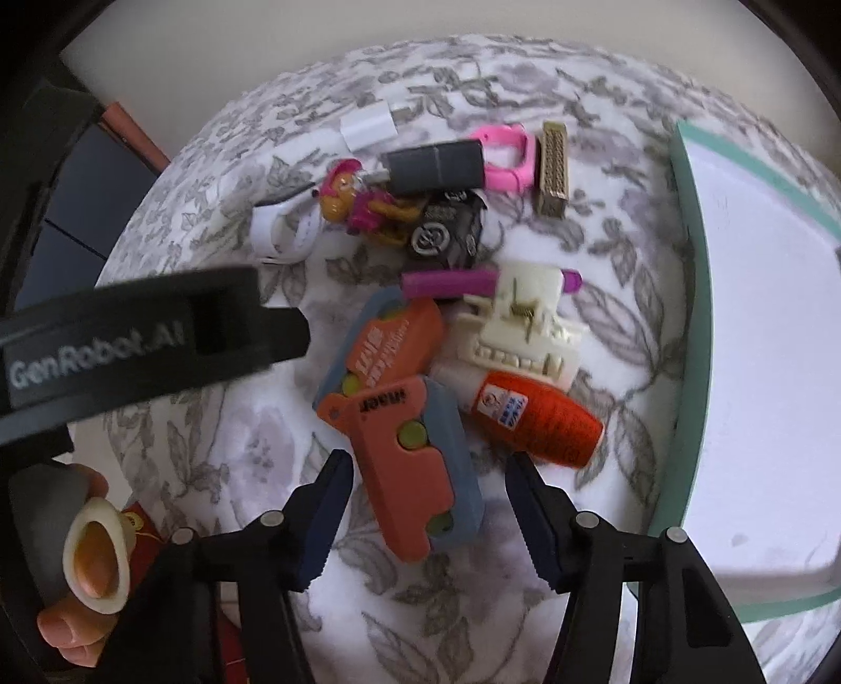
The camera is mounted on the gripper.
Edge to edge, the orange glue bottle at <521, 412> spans 27 millimetres.
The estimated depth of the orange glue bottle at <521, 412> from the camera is 118 millimetres.
